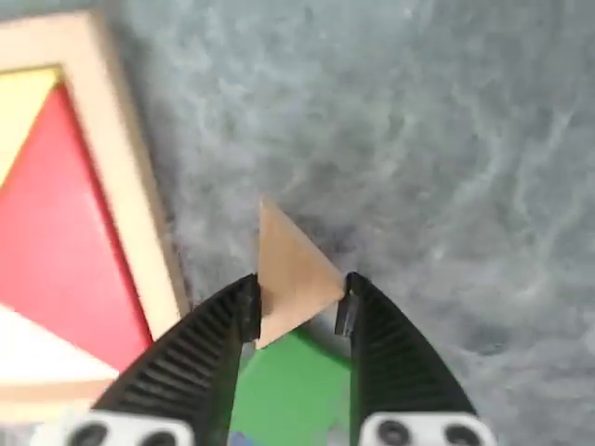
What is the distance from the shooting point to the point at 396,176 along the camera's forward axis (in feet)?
0.366

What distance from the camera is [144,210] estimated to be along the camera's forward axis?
110mm

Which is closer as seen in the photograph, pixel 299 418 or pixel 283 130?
pixel 283 130

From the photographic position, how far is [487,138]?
0.348ft

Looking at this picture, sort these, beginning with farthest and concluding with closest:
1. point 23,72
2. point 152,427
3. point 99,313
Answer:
point 99,313 → point 23,72 → point 152,427

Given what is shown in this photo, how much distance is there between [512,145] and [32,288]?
13.6cm

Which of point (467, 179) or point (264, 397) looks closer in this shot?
point (467, 179)

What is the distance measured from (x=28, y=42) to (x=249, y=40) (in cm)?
4.9

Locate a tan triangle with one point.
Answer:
(290, 265)

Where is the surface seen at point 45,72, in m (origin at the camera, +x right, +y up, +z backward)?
(-0.057, 0.033, -0.097)

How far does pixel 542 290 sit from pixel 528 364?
0.028 m

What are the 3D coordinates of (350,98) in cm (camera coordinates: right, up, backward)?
(1.4, 2.9, -10.4)

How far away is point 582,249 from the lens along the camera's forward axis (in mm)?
116

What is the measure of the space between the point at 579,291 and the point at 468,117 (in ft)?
0.205

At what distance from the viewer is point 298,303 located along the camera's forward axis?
114mm

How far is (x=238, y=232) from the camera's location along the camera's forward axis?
0.120m

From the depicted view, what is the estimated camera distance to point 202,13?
0.322 feet

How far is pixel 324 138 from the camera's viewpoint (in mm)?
108
